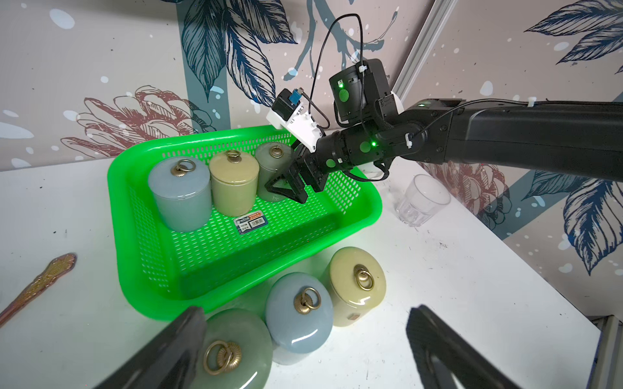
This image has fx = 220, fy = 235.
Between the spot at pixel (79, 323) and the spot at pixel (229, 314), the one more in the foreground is the spot at pixel (229, 314).
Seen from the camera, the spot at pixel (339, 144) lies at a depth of 325 millimeters.
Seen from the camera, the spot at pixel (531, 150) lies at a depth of 200 millimeters.
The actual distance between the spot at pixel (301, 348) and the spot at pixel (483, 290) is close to 420 millimeters.
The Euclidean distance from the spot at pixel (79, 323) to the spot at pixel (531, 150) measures 512 millimeters.
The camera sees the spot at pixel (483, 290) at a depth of 437 millimeters.
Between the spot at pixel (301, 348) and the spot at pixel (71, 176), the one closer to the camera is the spot at pixel (301, 348).
